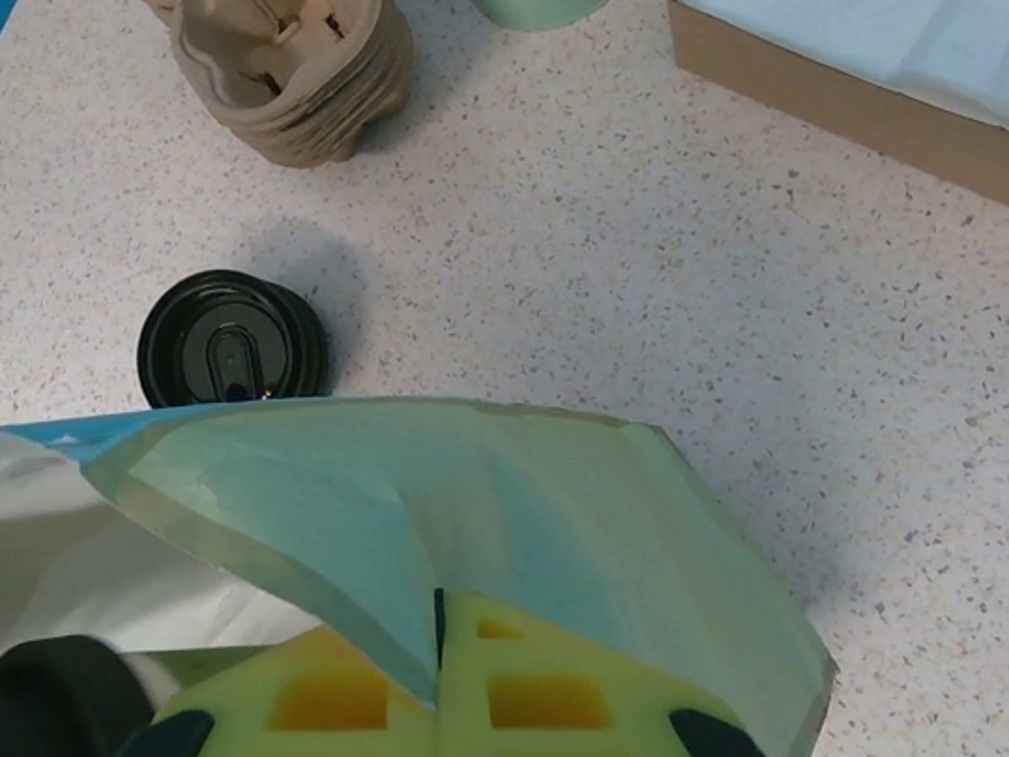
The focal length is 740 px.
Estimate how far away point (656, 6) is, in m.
0.378
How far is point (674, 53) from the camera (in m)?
0.357
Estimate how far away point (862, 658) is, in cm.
29.5
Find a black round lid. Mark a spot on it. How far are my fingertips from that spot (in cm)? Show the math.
Where the fingertips would meet: at (438, 630), depth ≈ 9.3 cm
Black round lid: at (227, 336), depth ≈ 39.3 cm
Forward = object depth − fingertip depth = 39.3 − 9.3 = 30.0 cm
Right of the fingertips ≈ -10.9 cm
Down from the fingertips ≈ -4.6 cm
Total distance = √(forward² + right² + down²) = √(30.0² + (-10.9)² + (-4.6)²) = 32.2 cm
